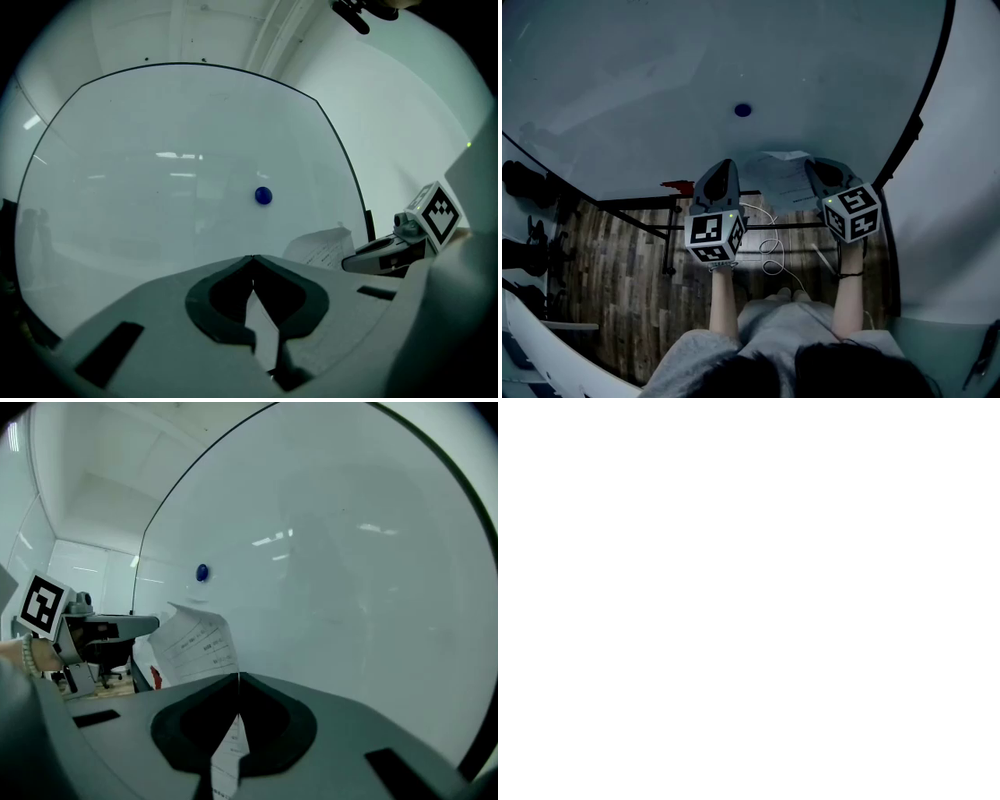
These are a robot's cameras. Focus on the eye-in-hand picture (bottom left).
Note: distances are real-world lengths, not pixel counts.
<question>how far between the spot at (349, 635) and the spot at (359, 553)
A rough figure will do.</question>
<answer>About 7 centimetres.</answer>
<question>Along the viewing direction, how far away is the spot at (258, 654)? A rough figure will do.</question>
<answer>About 14 centimetres.</answer>
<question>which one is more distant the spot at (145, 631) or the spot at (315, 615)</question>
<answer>The spot at (145, 631).</answer>
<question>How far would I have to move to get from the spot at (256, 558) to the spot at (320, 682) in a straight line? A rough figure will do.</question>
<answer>About 14 centimetres.</answer>
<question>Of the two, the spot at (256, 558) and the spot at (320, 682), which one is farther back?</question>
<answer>The spot at (256, 558).</answer>
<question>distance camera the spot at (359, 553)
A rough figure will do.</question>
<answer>About 10 centimetres.</answer>
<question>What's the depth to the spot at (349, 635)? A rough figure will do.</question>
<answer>About 9 centimetres.</answer>
